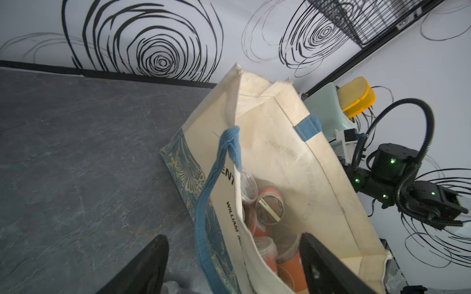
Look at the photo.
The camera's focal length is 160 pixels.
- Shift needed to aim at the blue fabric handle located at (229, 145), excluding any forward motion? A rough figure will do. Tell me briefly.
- Jog 4 mm left and 27 mm up.
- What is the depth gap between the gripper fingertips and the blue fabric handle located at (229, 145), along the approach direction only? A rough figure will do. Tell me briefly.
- Roughly 63 mm.
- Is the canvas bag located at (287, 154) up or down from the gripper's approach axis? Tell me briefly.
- Shift down.
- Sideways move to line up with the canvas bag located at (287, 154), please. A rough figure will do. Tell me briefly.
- It's 108 mm right.
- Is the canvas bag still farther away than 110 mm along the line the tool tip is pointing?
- Yes.
